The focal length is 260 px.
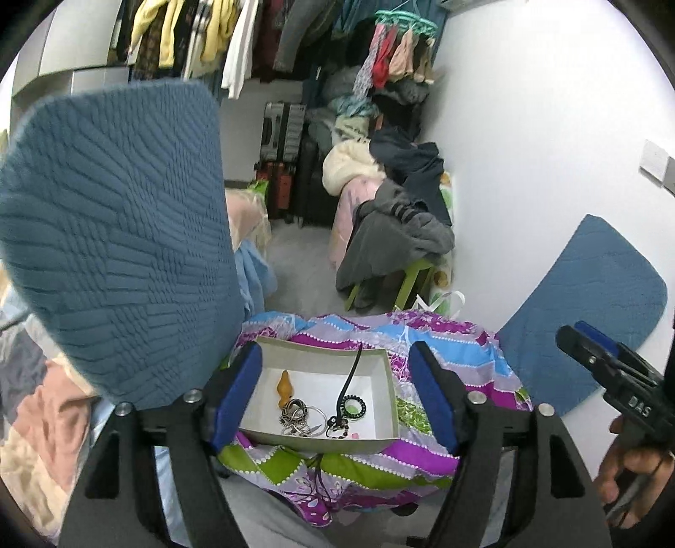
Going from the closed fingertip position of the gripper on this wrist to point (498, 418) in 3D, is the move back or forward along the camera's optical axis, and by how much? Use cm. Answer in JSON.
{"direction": "back", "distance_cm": 6.9}

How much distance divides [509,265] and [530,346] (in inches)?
11.86

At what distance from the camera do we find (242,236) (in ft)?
1.849

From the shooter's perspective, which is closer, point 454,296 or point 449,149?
point 454,296

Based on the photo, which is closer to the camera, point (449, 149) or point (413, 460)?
point (413, 460)

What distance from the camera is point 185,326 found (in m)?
0.278

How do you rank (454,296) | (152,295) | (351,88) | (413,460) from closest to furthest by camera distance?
(152,295)
(413,460)
(454,296)
(351,88)

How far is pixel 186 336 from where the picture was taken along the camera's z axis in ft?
0.919

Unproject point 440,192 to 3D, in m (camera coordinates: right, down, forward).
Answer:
(0.509, -0.412, 1.123)

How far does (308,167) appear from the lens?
152.4 cm

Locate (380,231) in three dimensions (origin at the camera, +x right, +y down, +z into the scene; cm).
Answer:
(17.6, -17.9, 97.3)

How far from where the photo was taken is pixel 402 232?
912 millimetres

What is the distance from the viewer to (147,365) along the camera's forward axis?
0.185 metres

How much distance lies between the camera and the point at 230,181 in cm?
214.5

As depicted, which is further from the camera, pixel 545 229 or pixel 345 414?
pixel 545 229

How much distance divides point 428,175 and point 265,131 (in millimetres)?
1018

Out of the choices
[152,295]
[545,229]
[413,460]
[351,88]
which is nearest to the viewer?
[152,295]

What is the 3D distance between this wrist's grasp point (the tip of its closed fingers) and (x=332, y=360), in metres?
0.367

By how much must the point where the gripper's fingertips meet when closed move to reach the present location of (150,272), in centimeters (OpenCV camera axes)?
(-17.5, -4.0, 7.2)

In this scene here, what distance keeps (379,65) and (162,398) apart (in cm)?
137.6

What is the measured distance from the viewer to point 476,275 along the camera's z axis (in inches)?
36.22

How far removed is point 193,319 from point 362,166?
1.143 metres

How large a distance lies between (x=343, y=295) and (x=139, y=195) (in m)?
1.208

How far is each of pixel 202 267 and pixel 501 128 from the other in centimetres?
111.2

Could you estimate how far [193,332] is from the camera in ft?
0.994

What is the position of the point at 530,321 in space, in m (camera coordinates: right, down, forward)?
(0.550, 0.123, 0.568)

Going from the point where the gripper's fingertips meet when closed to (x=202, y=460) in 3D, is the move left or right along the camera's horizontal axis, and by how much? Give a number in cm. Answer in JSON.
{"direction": "left", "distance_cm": 3.5}
